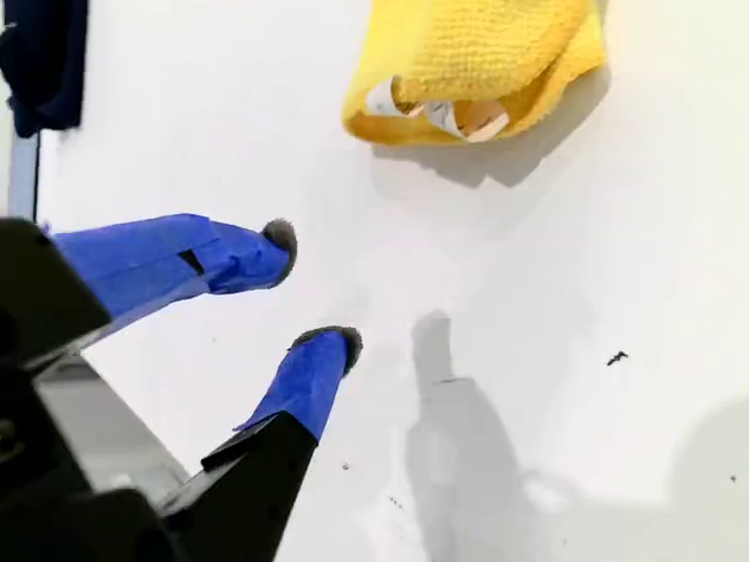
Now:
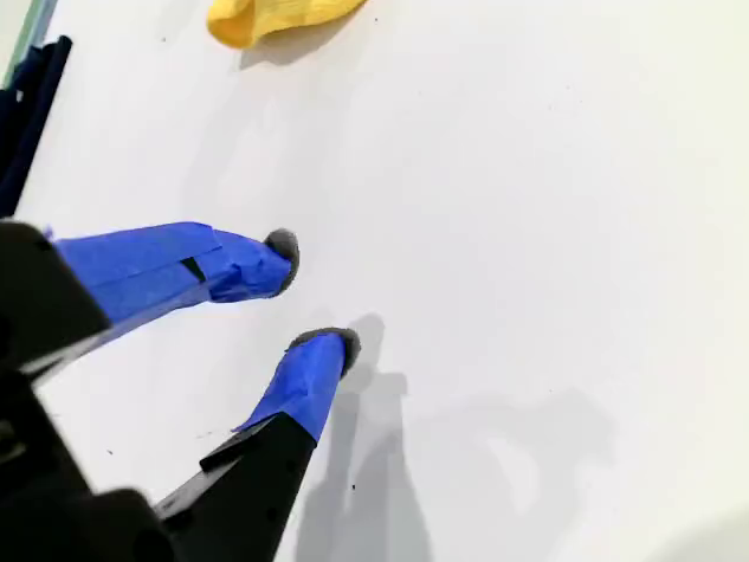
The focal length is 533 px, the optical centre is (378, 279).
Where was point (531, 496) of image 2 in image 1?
out of view
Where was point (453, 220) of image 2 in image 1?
out of view
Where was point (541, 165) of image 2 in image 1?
out of view
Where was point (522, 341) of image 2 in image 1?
out of view
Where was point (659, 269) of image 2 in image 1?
out of view
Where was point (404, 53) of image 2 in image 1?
out of view
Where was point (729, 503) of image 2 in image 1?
out of view
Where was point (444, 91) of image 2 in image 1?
out of view
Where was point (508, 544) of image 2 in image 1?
out of view
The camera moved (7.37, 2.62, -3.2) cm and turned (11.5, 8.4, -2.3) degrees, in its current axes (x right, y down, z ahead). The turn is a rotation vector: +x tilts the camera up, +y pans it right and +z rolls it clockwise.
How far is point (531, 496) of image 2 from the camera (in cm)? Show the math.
Same point in image 1: out of view, so can't triangulate
Depth ~ 13.1 cm
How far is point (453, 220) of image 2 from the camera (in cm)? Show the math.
Same point in image 1: out of view, so can't triangulate
Depth ~ 16.6 cm
